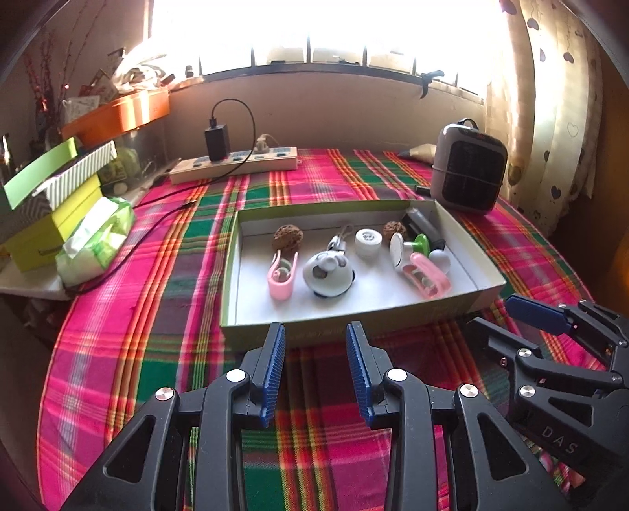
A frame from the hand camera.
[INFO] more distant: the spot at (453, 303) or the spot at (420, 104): the spot at (420, 104)
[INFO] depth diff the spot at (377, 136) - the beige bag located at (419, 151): 86 millimeters
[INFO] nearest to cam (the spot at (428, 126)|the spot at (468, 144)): the spot at (468, 144)
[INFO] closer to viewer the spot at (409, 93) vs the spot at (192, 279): the spot at (192, 279)
